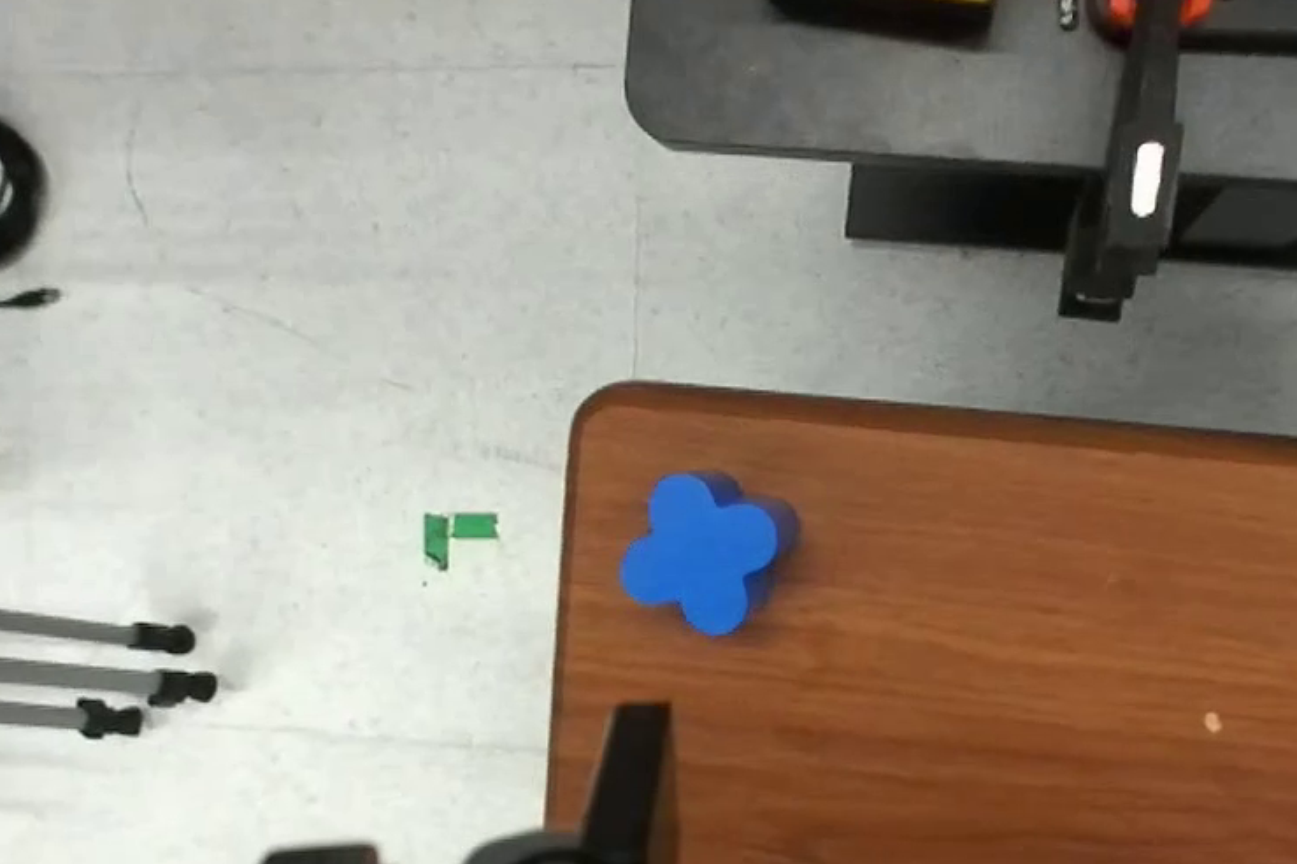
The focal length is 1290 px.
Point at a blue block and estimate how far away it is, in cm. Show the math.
Pixel: (701, 561)
Edges: (679, 608), (738, 487)
Apparent size = √((738 − 679)² + (608 − 487)²) = 135 px
Real size ≈ 3.6 cm
Distance = focal length × real size / apparent size = 1290 × 3.6 / 135 = 34.4 cm
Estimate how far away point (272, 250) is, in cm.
119.6
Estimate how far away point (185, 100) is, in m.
1.187
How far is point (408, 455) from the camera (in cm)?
120.1
